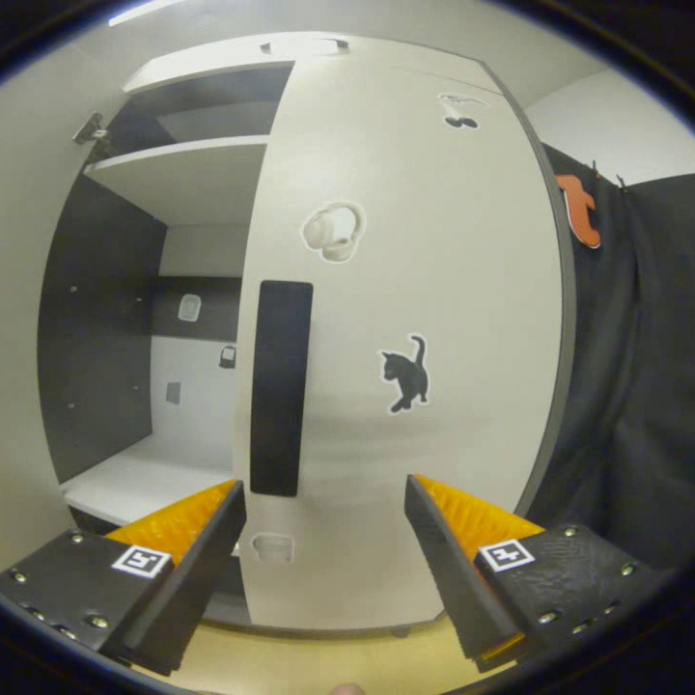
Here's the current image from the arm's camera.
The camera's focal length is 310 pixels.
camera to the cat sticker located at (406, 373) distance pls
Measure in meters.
It's about 0.197 m away.
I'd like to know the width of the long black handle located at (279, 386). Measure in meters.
Around 0.028 m, I'd say.
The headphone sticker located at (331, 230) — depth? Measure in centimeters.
19.1 cm or so.
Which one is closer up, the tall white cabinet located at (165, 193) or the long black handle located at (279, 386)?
The long black handle is the nearer one.
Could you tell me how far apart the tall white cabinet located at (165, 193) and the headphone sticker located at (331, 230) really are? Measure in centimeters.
Approximately 32.2 cm.
